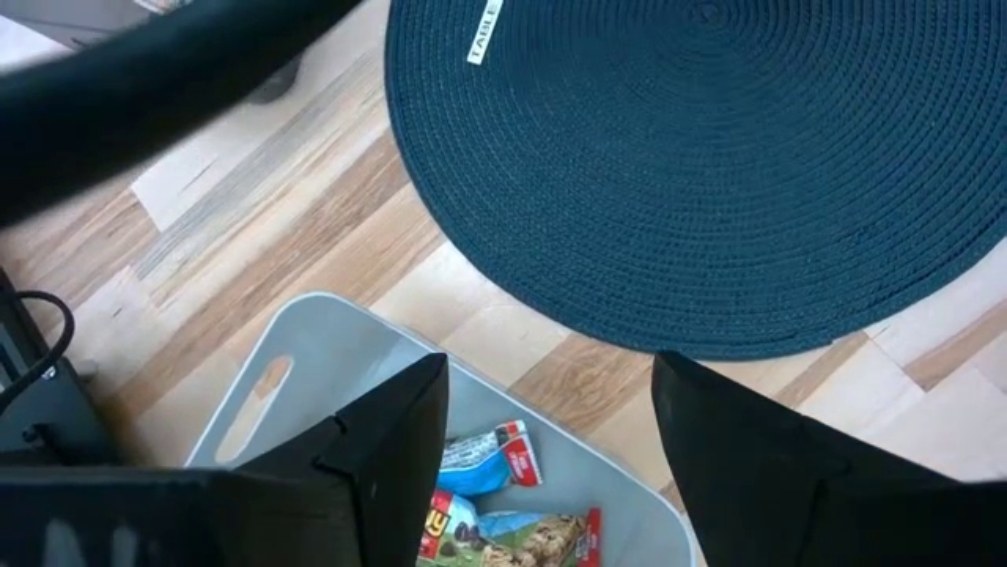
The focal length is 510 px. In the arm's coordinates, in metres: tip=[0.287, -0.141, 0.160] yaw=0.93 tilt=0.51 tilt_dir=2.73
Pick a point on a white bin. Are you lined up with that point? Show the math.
White bin: pixel (299, 370)
Going straight down, the gripper lands at: (566, 368)
Offset right in the image ≈ -0.131 m
Offset up in the image ≈ -0.002 m
Image right, in the arm's axes = (cos(yaw), sin(yaw)) = (cos(0.93), sin(0.93)) = (0.598, 0.802)
Image up, in the arm's axes = (-sin(yaw), cos(yaw)) = (-0.802, 0.598)
Move = offset right × image right + offset up × image up = -0.131 × (0.598, 0.802) + (-0.002) × (-0.802, 0.598) = (-0.077, -0.106) m
Goal = tip + move = (0.287, -0.141) + (-0.077, -0.106) = (0.210, -0.247) m
Length of the move = √((-0.077)² + (-0.106)²) = 0.131 m
Lined up (within 0.02 m)? 0.131 ≥ 0.02, so no
